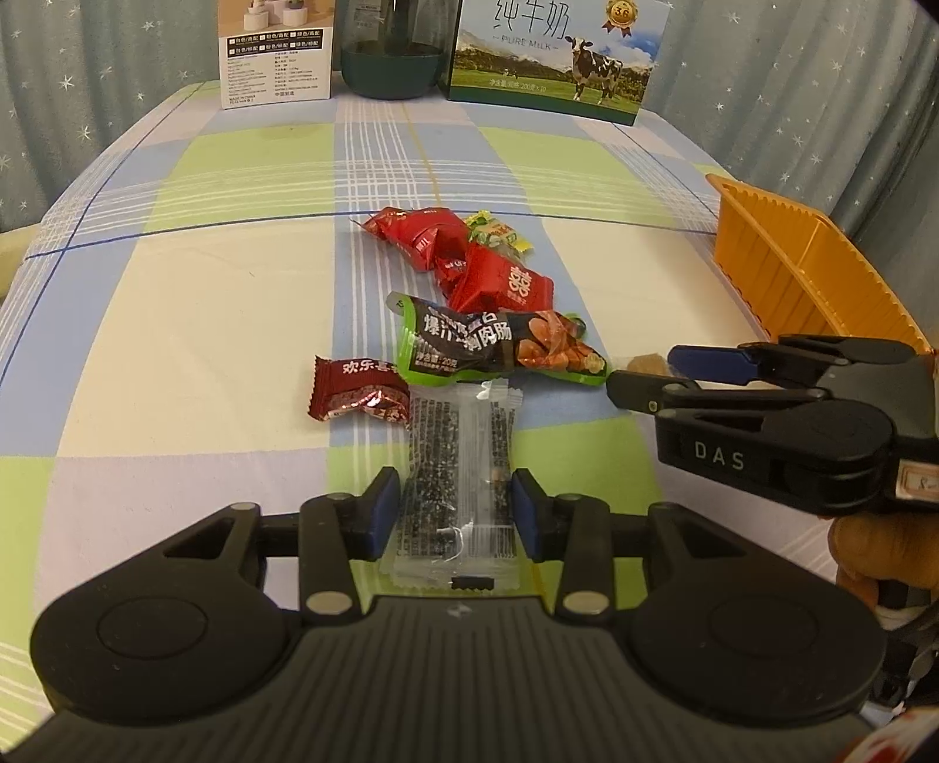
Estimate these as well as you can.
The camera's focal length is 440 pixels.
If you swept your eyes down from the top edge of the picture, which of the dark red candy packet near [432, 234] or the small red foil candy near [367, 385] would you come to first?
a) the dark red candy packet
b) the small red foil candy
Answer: a
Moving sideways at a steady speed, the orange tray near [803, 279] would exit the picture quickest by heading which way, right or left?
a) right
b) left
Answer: a
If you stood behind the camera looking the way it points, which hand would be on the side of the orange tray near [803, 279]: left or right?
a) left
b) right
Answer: b
